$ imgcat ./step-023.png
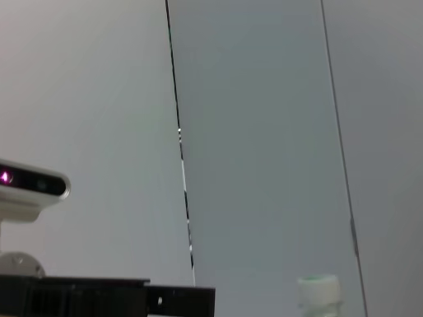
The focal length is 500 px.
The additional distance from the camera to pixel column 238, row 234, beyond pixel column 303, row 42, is 0.141 m.
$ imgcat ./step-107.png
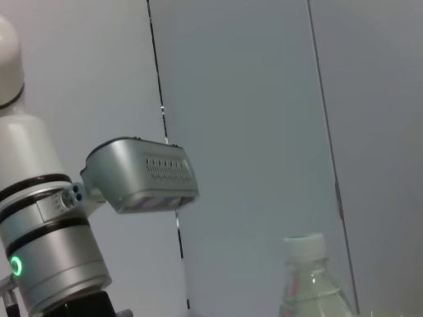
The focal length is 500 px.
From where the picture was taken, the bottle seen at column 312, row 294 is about 0.359 m away.
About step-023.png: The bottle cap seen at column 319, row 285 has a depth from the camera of 0.365 m.
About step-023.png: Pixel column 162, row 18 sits 1.011 m from the camera.
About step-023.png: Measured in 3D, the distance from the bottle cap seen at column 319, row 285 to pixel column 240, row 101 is 0.503 m.
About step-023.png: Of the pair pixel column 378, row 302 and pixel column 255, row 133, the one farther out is pixel column 255, row 133.
